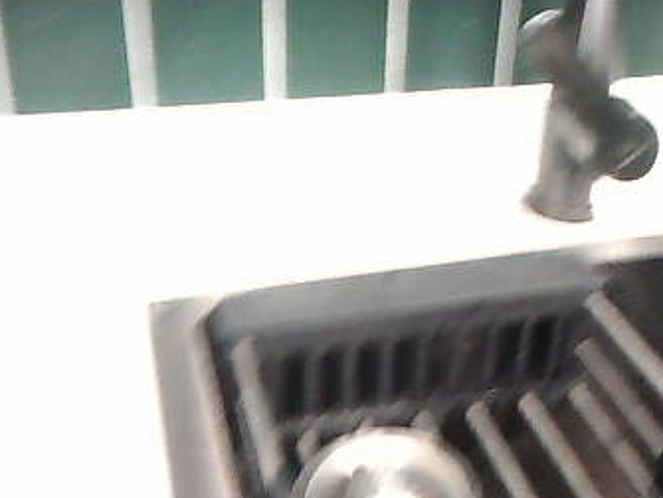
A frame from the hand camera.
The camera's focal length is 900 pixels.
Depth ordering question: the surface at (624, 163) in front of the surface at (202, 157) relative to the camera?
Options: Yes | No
Yes
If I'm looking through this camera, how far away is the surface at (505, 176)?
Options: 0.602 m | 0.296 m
0.602 m
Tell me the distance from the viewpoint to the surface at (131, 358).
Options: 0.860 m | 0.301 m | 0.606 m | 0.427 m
0.427 m
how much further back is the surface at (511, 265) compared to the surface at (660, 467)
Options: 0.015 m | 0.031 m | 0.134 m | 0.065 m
0.065 m
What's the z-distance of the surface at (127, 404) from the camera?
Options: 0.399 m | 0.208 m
0.399 m
